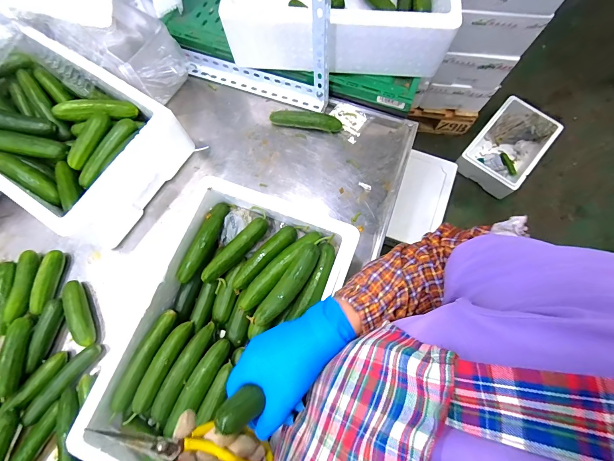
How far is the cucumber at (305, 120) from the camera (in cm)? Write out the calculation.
Edges: (269, 115), (342, 125)
True size ≈ 15.5 cm
Size in pixels = √((342 − 269)² + (125 − 115)²) = 74 px
Focal length ≈ 300 px
Depth = focal length × true size ÷ size in pixels = 300 × 15.5 ÷ 74 = 62.8 cm
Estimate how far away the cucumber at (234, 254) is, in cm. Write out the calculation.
Edges: (202, 281), (266, 220)
True size ≈ 14.5 cm
Size in pixels = √((266 − 202)² + (281 − 220)²) = 88 px
Depth = focal length × true size ÷ size in pixels = 300 × 14.5 ÷ 88 = 49.4 cm
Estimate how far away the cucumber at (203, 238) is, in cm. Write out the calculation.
Edges: (225, 203), (182, 283)
True size ≈ 15.3 cm
Size in pixels = √((225 − 182)² + (283 − 203)²) = 91 px
Depth = focal length × true size ÷ size in pixels = 300 × 15.3 ÷ 91 = 50.4 cm
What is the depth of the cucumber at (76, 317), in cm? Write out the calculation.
Edges: (69, 281), (86, 347)
True size ≈ 12.5 cm
Size in pixels = √((86 − 69)² + (347 − 281)²) = 68 px
Depth = focal length × true size ÷ size in pixels = 300 × 12.5 ÷ 68 = 55.1 cm
